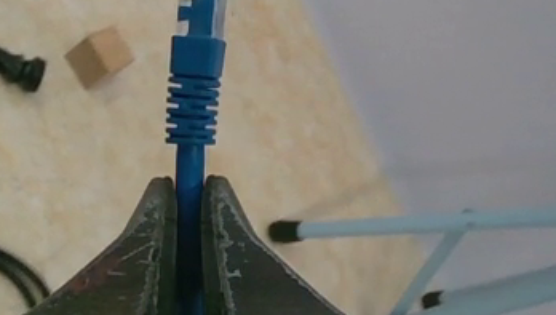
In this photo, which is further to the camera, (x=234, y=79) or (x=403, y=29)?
(x=403, y=29)

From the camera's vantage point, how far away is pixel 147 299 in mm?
84

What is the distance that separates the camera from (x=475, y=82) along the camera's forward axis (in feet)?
2.406

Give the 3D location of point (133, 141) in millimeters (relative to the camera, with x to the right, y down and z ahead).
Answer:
(-106, -12, 497)

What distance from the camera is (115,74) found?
50.8 cm

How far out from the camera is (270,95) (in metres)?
0.659

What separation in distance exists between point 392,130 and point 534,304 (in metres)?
0.302

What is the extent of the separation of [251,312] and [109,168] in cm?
40.6

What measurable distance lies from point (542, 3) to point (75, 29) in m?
0.450

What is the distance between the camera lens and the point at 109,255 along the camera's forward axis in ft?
0.321

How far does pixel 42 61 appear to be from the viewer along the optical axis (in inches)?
16.86

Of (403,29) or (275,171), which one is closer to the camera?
(275,171)

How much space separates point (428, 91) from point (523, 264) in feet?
0.654

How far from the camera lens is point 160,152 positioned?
0.513 meters

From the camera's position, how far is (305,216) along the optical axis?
624mm

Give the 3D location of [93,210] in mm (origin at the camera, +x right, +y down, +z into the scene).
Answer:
(-121, 34, 446)

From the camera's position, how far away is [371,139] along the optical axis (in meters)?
0.786

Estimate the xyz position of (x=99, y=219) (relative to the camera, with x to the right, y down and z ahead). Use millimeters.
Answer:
(-117, 40, 447)

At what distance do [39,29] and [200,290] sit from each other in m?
0.392

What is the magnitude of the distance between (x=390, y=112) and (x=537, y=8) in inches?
7.41
